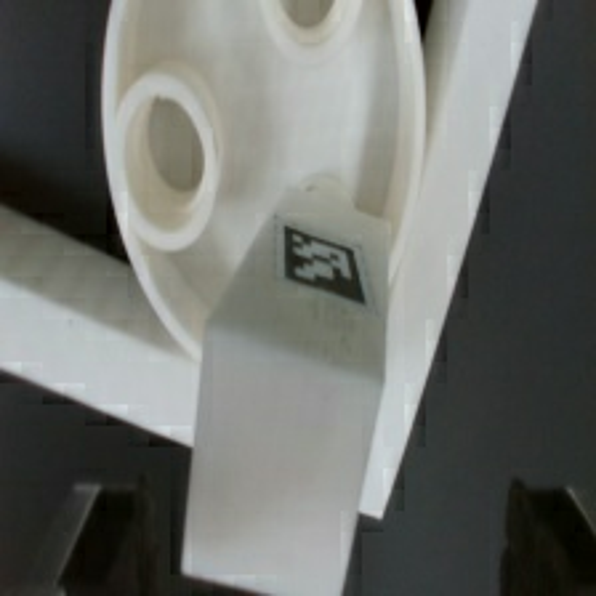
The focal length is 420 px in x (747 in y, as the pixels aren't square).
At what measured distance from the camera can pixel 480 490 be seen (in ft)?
0.700

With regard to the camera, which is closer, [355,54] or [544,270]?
[355,54]

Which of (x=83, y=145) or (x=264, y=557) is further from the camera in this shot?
(x=83, y=145)

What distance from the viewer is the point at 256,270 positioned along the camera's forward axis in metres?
0.099

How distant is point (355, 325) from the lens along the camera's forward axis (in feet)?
0.312

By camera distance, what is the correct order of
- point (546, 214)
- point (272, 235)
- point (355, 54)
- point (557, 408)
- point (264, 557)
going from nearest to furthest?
point (264, 557), point (272, 235), point (355, 54), point (546, 214), point (557, 408)

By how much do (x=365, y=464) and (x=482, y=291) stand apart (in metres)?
0.120

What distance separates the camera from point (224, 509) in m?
0.089

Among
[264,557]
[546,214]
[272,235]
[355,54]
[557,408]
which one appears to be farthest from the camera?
[557,408]

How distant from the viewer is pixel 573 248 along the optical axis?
0.185m

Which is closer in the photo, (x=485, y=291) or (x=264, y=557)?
(x=264, y=557)

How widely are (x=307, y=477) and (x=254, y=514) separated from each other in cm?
1.2

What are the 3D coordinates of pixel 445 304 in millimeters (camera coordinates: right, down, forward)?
(52, 2, 152)

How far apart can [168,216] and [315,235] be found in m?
0.059

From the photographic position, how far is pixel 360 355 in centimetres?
8.8

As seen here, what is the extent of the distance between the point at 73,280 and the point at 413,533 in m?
0.171

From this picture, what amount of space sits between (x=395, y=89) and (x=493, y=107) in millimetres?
34

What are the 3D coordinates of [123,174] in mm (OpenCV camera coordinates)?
(-57, -22, 136)

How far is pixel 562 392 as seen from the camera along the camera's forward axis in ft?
0.663

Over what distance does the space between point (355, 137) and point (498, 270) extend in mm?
76

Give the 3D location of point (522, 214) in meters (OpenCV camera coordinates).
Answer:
(0.094, -0.019, 0.179)

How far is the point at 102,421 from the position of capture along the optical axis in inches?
7.49

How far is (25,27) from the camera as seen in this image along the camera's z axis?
15.0cm
